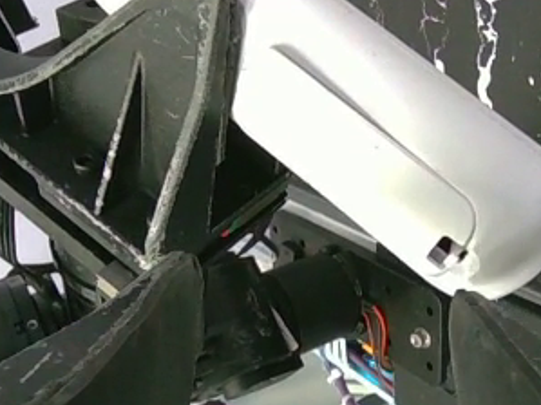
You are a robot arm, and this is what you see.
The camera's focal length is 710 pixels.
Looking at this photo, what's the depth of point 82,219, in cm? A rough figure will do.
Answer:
Somewhere near 20 centimetres.
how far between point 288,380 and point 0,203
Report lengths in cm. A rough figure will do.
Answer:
approx 44 centimetres
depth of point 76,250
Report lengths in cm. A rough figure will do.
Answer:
22 centimetres.
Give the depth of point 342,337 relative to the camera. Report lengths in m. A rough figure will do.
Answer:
I'd say 0.49 metres.
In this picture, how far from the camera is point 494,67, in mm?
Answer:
That's 358 millimetres.
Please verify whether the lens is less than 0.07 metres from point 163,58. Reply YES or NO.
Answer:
NO
